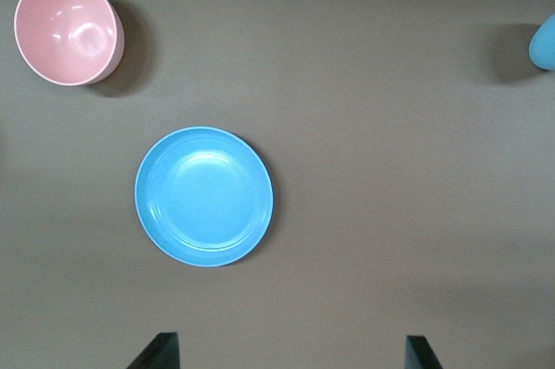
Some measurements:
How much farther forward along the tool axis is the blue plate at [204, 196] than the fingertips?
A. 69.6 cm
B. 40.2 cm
B
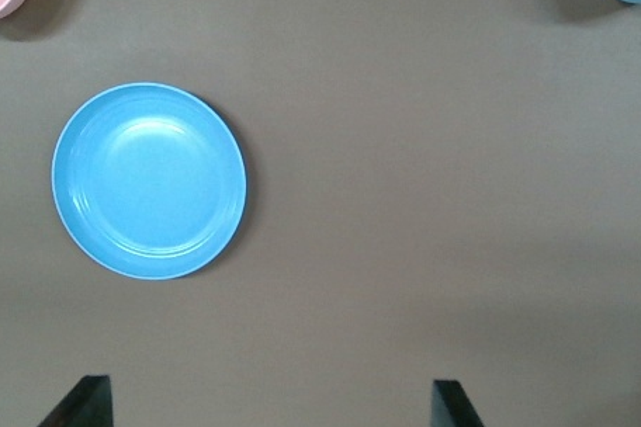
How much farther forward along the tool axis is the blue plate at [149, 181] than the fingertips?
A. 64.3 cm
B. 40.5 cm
B
